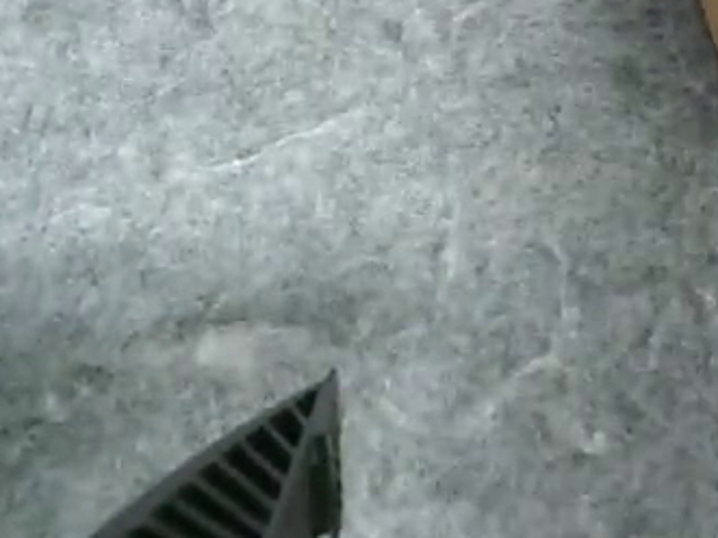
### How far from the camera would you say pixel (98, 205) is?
20.1 centimetres

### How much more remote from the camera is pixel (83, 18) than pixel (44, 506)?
3.0 centimetres

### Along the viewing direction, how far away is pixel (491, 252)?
20.5 centimetres

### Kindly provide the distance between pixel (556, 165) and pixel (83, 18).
10.7 centimetres

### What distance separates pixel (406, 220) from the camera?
20.5 centimetres

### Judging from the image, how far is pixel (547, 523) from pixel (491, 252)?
5.6 centimetres

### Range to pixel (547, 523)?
19.0 centimetres

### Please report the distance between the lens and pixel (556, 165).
21.2 centimetres

